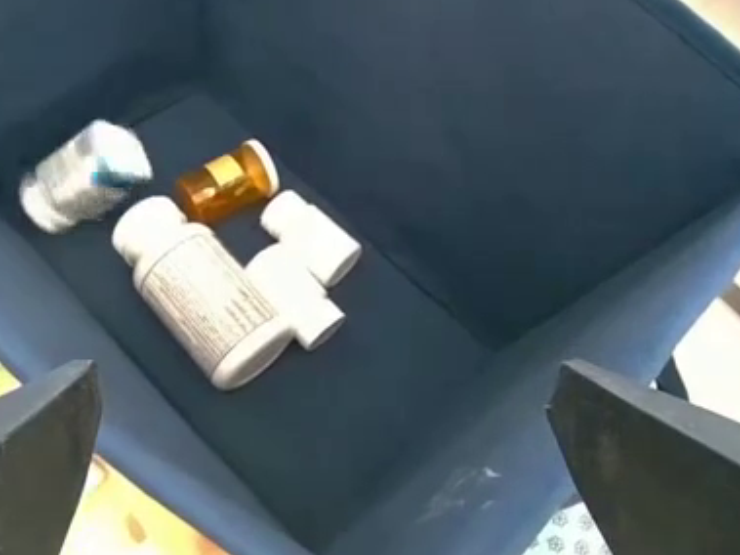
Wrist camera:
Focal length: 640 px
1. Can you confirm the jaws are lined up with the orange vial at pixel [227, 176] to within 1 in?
No.
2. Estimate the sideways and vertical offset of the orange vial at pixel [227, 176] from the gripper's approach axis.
Left 2.0 in / down 1.3 in.
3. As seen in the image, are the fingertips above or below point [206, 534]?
Above.
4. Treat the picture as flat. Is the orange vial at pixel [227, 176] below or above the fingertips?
Above.
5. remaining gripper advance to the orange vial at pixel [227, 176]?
Around 14.6 in.
